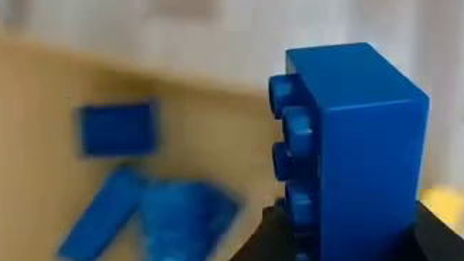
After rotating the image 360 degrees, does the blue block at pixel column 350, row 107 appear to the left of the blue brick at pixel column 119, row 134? no
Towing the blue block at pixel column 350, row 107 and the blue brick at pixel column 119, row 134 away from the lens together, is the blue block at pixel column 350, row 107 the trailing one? yes
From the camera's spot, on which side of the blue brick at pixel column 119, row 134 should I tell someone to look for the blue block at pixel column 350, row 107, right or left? right
